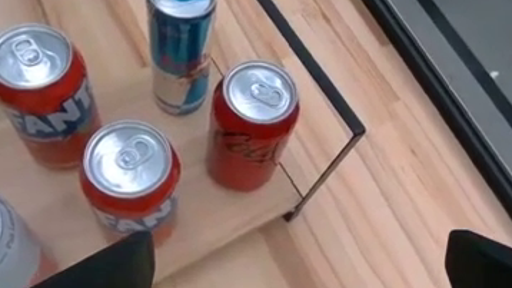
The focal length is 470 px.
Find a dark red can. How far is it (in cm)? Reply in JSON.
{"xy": [255, 98], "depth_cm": 33.3}
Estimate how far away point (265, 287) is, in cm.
44.5
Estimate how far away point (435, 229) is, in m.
0.506
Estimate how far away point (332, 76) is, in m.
0.570
